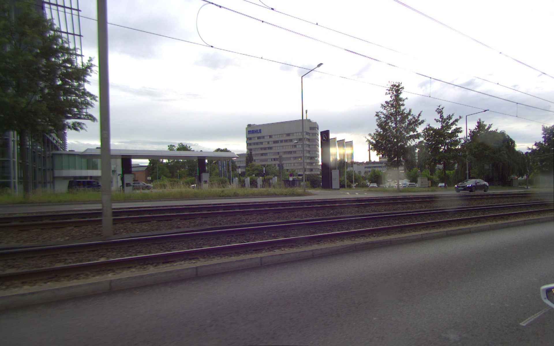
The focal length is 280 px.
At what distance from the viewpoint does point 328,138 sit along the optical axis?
46.3 metres

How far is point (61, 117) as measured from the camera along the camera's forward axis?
19950 mm

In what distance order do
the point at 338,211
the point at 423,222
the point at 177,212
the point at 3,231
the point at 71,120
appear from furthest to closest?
the point at 71,120
the point at 338,211
the point at 423,222
the point at 177,212
the point at 3,231

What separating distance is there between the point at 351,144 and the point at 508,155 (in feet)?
93.6

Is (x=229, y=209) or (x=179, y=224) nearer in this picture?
(x=179, y=224)

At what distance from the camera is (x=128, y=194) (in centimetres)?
1942

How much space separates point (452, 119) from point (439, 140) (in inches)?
164

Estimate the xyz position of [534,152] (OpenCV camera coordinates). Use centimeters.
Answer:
(4869, -417, 5410)

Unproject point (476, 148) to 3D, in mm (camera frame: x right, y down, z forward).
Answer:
(33079, -4206, 47584)

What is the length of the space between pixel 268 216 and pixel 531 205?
50.8 feet

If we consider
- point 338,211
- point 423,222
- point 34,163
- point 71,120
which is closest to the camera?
point 423,222

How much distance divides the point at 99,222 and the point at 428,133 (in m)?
44.0

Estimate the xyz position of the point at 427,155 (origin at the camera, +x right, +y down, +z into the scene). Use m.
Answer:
(21.19, -2.72, 40.52)

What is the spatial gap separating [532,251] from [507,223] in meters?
3.93

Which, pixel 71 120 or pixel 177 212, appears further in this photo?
pixel 71 120

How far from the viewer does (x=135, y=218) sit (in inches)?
317

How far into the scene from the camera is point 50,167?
145 ft

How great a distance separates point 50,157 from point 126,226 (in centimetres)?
4873

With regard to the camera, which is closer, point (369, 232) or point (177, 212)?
point (369, 232)

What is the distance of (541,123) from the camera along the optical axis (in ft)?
183

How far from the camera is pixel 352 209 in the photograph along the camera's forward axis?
450 inches

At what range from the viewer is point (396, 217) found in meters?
10.7

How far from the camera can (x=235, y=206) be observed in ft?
36.8
